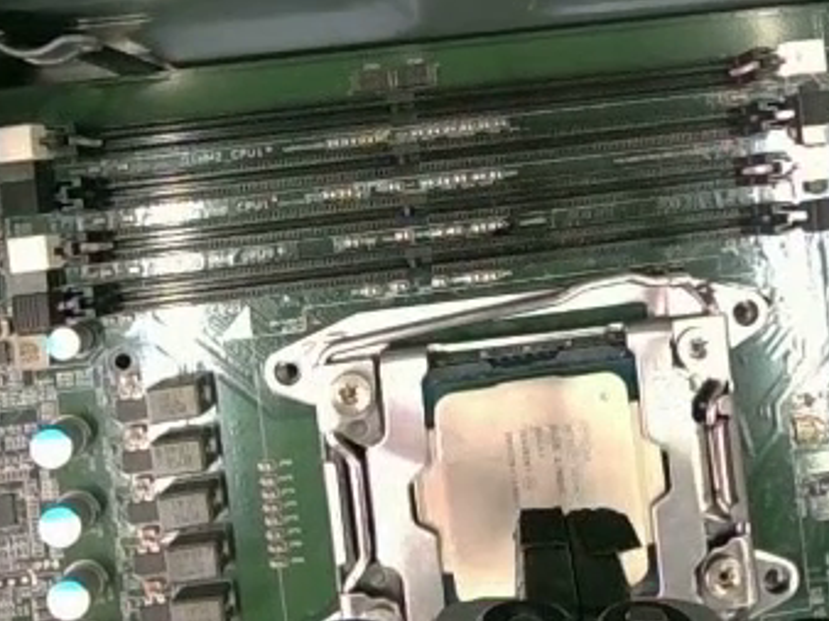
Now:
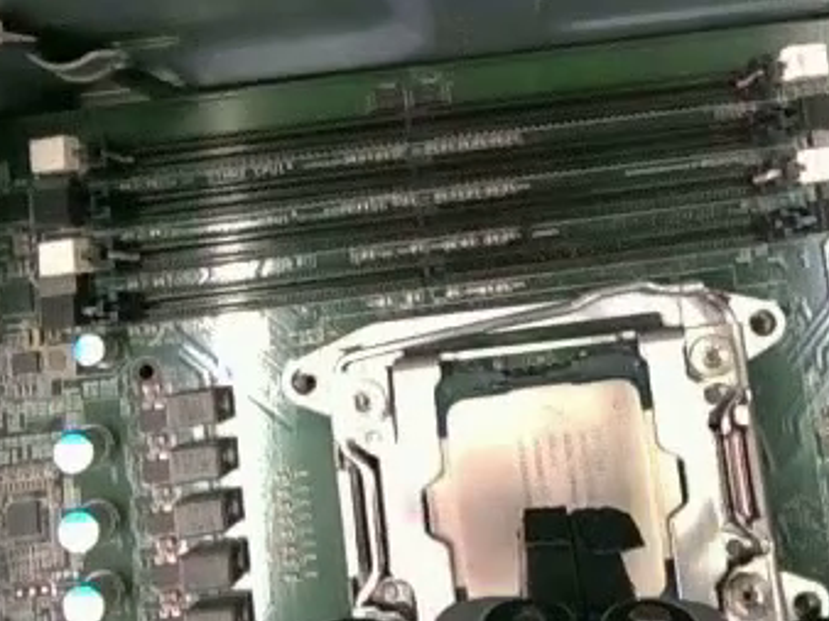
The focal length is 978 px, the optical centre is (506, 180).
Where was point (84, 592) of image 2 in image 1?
[69, 587]
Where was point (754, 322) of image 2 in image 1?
[737, 312]
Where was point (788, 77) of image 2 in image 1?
[785, 72]
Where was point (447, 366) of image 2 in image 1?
[434, 358]
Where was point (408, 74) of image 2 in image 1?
[393, 54]
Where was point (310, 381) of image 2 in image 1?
[293, 371]
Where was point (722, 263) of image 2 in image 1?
[708, 253]
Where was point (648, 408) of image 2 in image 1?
[634, 399]
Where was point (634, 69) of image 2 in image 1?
[625, 55]
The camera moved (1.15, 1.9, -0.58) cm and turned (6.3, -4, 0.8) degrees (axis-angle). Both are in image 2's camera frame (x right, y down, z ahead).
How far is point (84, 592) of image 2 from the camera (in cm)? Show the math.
Same point in image 1: (69, 587)
Lens distortion: small
With the camera's turn undone = (69, 587) rotated by (-6.3, 4, -0.8) degrees = (134, 712)
Shift in y = 712 - 592 = 120 px
Pixels from centre = 712 - 180 = 532 px
Depth = (focal length · move down - pixels from centre · move ahead) / shift = (978 · 1.9 - 532 · (-0.58)) / 120 = (1858.2 - (-308.56)) / 120 = 2166.76 / 120 = 18.1 cm
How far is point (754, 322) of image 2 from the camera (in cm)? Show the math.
Same point in image 1: (737, 312)
Lens distortion: small
With the camera's turn undone = (737, 312) rotated by (-6.3, 4, -0.8) degrees = (819, 423)
Shift in y = 423 - 322 = 101 px
Pixels from centre = 423 - 180 = 243 px
Depth = (focal length · move down - pixels from centre · move ahead) / shift = (978 · 1.9 - 243 · (-0.58)) / 101 = (1858.2 - (-140.94)) / 101 = 1999.14 / 101 = 19.8 cm
